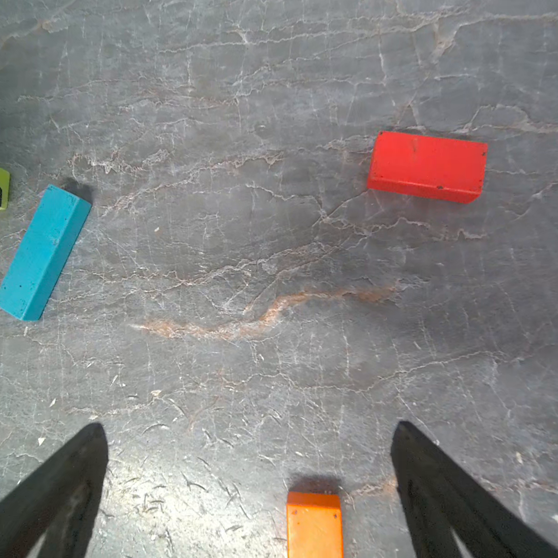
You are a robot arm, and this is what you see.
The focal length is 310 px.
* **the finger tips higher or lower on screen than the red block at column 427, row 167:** lower
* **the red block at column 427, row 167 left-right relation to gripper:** right
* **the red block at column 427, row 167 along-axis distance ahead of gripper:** 12.8 cm
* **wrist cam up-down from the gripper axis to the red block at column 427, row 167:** up: 5.6 cm
